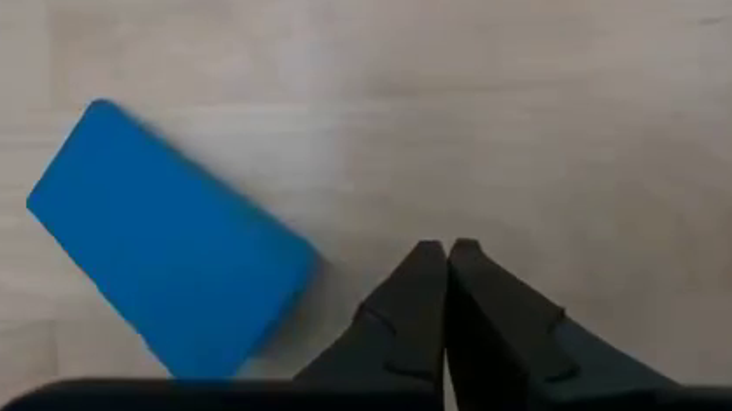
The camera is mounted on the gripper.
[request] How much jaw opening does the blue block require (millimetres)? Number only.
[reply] 32
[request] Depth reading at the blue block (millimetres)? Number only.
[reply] 113
